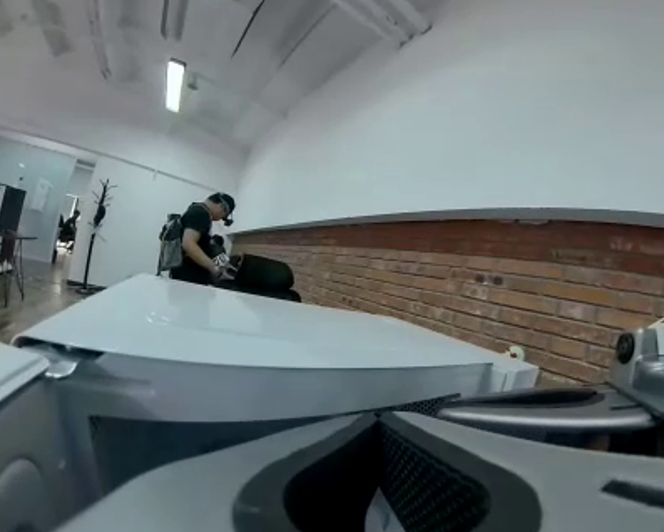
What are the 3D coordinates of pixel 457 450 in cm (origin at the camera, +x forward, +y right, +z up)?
(5.8, 3.6, -5.6)

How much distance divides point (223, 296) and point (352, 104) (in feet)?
6.327

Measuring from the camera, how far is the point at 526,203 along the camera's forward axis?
2.125ft

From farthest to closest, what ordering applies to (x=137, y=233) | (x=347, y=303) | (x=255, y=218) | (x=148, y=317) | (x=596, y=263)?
1. (x=137, y=233)
2. (x=255, y=218)
3. (x=347, y=303)
4. (x=596, y=263)
5. (x=148, y=317)

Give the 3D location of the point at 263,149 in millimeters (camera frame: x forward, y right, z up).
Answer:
(3537, -1008, 1674)

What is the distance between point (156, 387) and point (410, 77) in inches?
67.84

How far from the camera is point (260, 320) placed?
0.216m

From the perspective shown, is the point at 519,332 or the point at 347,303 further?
the point at 347,303

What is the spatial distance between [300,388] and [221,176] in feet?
15.089

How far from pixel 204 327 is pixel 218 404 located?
0.066 meters

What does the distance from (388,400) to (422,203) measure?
97.4 centimetres

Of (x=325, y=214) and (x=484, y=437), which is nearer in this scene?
(x=484, y=437)

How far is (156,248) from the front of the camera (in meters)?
3.629

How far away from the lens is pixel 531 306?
66.7 cm

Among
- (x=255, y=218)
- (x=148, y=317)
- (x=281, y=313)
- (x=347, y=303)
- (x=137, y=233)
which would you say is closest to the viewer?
(x=148, y=317)

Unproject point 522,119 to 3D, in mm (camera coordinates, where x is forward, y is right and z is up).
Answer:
(691, 653, 545)

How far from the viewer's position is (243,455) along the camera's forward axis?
63 mm

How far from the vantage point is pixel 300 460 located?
6.1cm

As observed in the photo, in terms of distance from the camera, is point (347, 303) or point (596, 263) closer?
point (596, 263)

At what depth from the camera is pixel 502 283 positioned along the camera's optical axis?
30.20 inches

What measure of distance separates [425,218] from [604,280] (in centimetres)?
71.3

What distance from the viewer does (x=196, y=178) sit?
3885 millimetres

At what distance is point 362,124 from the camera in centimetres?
155.0
